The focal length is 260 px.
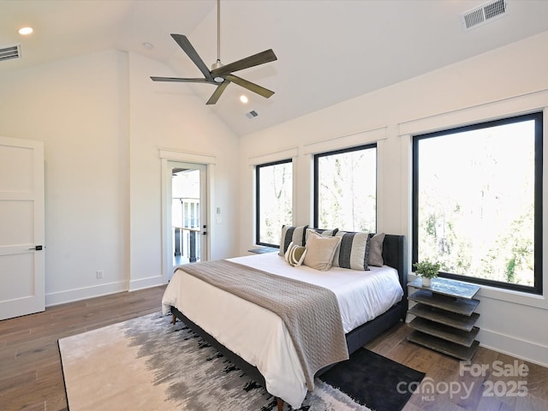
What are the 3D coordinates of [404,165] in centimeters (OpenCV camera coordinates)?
(161, -49, 323)

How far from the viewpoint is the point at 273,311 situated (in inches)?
72.7

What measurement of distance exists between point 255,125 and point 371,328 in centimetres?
409

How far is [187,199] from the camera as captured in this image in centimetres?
559

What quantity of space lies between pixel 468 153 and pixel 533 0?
1336mm

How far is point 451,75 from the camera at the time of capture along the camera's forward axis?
9.27 ft

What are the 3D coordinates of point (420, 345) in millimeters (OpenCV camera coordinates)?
(1474, 1405, 2625)

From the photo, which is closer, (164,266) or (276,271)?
(276,271)

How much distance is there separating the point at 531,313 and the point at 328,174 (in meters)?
2.82

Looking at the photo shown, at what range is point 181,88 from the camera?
4977 mm

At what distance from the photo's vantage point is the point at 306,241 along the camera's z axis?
351 cm

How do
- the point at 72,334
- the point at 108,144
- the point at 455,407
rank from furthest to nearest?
the point at 108,144, the point at 72,334, the point at 455,407

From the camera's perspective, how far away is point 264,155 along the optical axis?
5.20 m

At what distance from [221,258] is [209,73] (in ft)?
12.8

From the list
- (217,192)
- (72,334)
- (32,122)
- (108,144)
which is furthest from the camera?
(217,192)

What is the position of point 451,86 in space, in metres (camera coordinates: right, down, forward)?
(1.92, -1.28, 2.83)

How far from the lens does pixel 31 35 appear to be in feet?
9.39

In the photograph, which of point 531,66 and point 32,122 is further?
point 32,122

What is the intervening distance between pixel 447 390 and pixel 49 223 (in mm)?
5086

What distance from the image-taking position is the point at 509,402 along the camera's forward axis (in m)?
1.91

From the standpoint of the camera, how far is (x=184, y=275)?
289 centimetres

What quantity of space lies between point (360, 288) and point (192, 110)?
14.7 ft

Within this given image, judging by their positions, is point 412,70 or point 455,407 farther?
point 412,70
